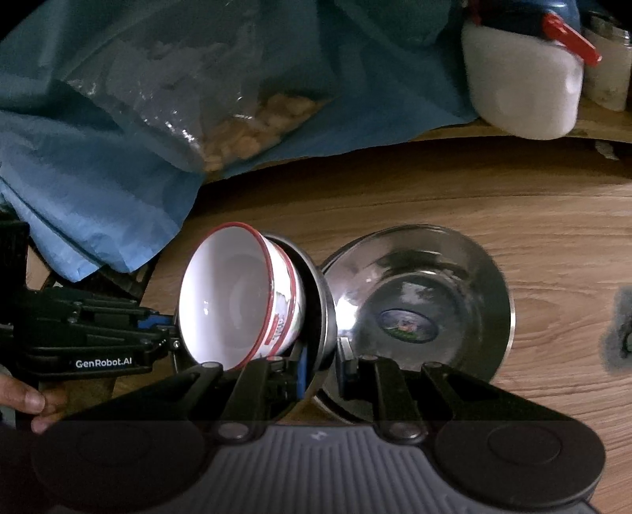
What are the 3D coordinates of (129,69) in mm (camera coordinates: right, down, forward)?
(-191, -205, 204)

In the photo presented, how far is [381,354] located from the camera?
219 millimetres

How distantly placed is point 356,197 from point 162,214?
0.929ft

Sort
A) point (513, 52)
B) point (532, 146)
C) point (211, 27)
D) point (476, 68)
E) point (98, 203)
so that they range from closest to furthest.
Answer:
point (513, 52) < point (476, 68) < point (211, 27) < point (532, 146) < point (98, 203)

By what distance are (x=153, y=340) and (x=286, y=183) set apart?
27.7 centimetres

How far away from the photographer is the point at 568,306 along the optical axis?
0.175m

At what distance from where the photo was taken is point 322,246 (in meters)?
0.308

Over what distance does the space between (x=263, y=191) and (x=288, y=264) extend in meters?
0.284

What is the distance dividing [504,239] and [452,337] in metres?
0.107

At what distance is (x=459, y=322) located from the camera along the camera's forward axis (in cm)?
20.3

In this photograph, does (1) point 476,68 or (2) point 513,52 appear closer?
(2) point 513,52

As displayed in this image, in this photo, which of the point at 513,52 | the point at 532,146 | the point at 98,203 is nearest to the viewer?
the point at 513,52

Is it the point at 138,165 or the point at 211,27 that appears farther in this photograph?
the point at 138,165

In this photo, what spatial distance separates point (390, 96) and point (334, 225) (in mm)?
149

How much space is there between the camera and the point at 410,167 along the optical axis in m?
0.312

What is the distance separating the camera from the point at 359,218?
30.7 centimetres

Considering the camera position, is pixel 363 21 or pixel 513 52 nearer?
pixel 513 52

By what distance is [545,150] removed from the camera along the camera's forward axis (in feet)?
0.803

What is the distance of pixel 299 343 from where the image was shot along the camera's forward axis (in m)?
0.137

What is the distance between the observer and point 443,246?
0.220m

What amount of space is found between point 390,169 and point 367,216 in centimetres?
7.3

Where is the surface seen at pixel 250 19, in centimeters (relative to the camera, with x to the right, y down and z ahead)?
(-6.5, -24.7, 20.8)

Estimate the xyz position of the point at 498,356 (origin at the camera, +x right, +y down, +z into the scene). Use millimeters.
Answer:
(120, 57, 163)
